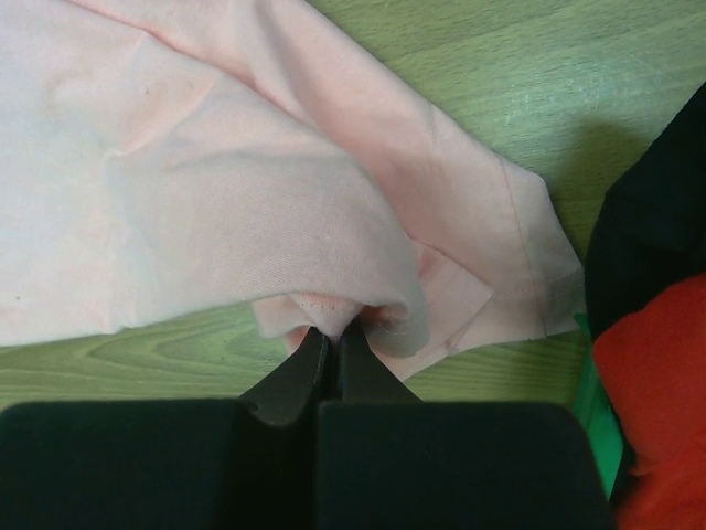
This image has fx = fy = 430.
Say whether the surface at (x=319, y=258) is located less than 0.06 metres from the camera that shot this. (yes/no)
no
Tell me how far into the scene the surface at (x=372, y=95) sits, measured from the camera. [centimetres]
That's 17.3 centimetres.
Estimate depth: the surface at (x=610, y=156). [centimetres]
Approximately 17.0 centimetres.
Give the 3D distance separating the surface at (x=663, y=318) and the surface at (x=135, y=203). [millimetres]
Just about 202 millimetres.
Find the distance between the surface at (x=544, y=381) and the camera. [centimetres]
That's 19.5 centimetres.
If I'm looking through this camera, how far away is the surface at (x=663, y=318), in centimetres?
It's roughly 10.4 centimetres from the lens.
